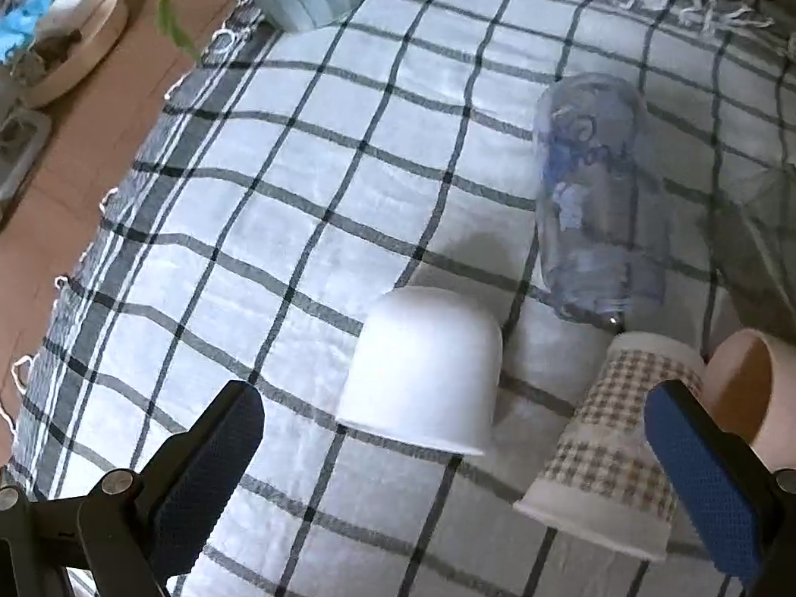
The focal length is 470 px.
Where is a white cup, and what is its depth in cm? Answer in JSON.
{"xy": [427, 358], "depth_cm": 18.0}
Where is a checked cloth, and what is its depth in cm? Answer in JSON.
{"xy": [368, 577], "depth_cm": 19.5}
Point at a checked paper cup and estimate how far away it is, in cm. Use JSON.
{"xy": [604, 488], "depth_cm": 15.5}
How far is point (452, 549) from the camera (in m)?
0.201
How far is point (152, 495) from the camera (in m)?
0.060
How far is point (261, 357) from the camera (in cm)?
24.4
